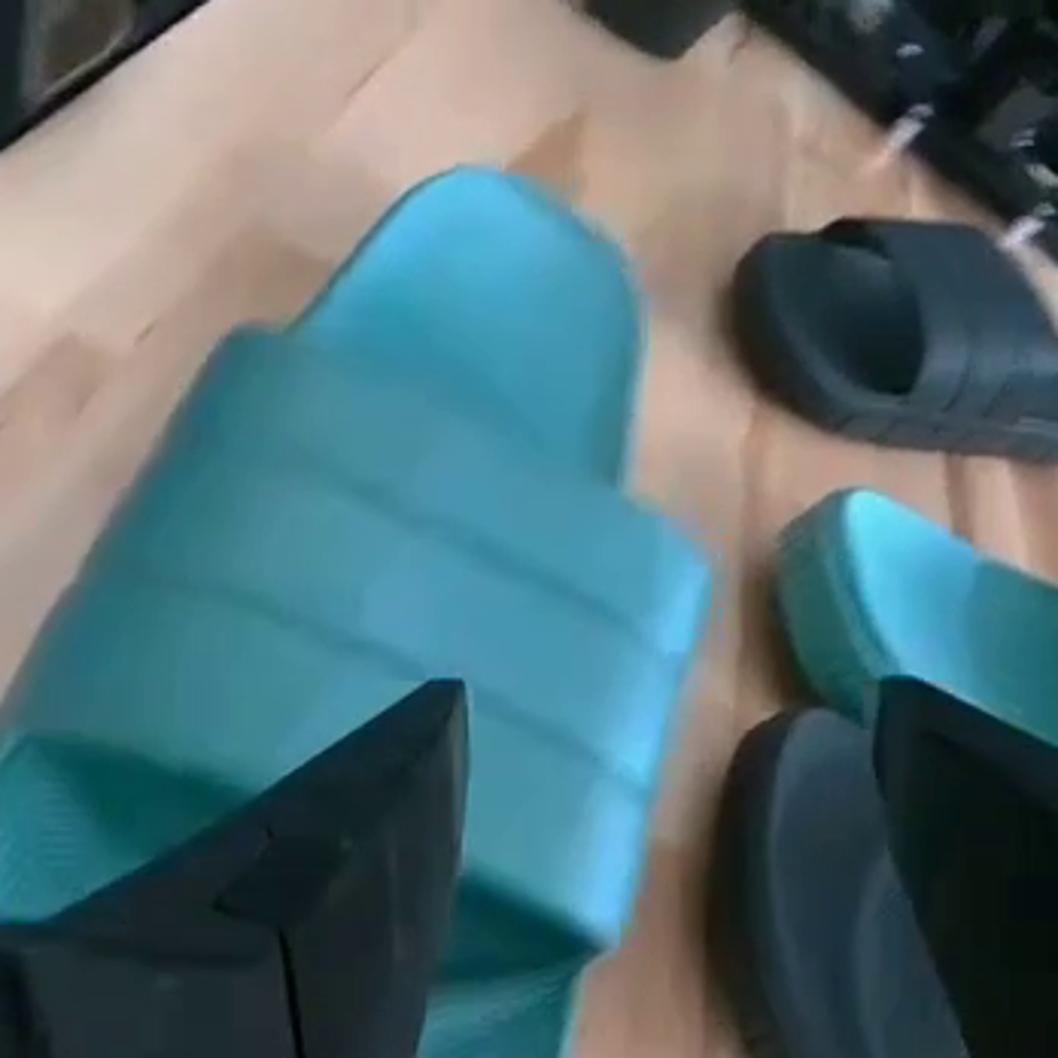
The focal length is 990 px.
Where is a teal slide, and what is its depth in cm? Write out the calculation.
Pixel: (378, 533)
Edges: (121, 501), (672, 713)
Size in the image = sqrt((672 - 121)^2 + (713 - 501)^2) = 590 px
Real size: about 9.5 cm
Depth = focal length * real size / size in the image = 990 * 9.5 / 590 = 15.9 cm
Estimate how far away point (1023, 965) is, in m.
0.077
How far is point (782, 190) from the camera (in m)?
0.487
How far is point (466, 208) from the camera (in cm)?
26.8
